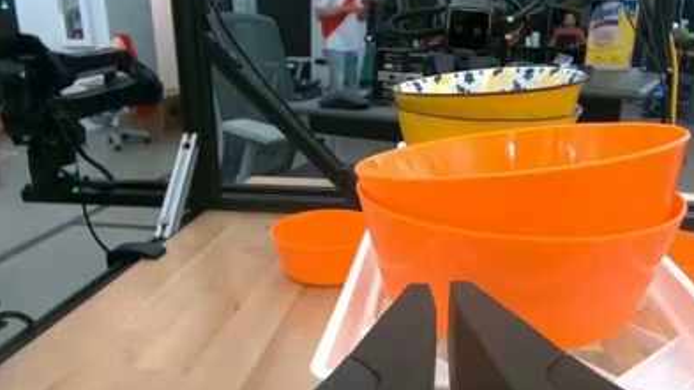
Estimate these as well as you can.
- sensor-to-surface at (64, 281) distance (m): 2.626
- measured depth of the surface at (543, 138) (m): 0.259
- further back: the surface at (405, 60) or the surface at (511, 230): surface at (405, 60)
